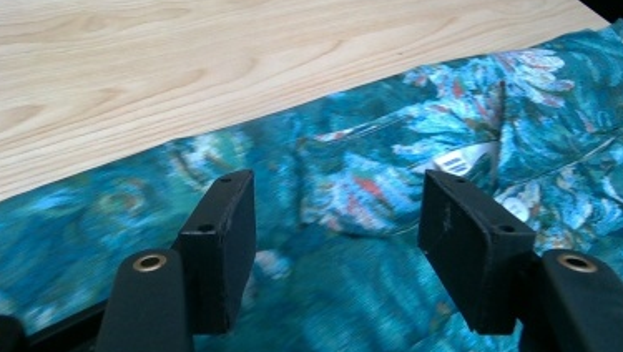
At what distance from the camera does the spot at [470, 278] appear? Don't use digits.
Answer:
Eight centimetres.
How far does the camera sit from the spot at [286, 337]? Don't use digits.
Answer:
Thirteen centimetres.
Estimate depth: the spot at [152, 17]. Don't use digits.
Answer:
Twenty-three centimetres.
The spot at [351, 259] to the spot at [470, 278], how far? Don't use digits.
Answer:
Eight centimetres.
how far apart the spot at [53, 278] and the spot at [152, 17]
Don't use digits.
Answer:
Seventeen centimetres.
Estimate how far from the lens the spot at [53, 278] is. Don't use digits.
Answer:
Thirteen centimetres.
